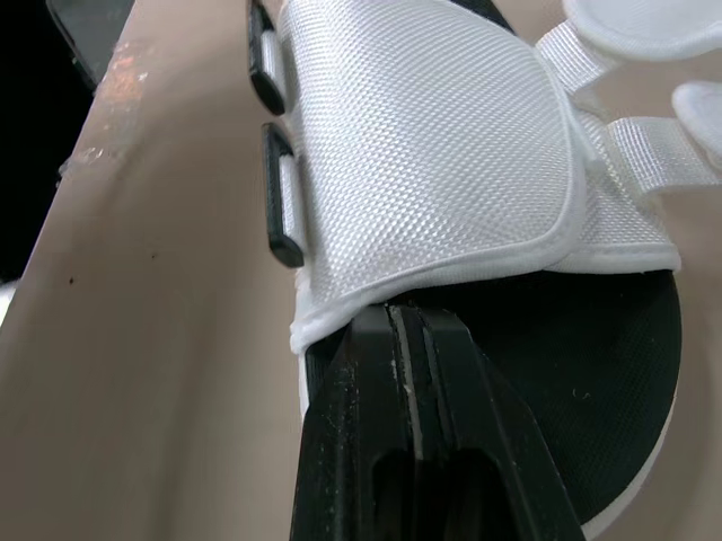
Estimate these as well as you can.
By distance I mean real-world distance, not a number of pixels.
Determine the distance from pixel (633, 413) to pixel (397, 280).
about 6.5 cm
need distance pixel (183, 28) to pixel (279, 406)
about 25.6 cm
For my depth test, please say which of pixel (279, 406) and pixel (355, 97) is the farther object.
pixel (279, 406)
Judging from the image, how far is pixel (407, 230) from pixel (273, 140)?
about 5.1 cm
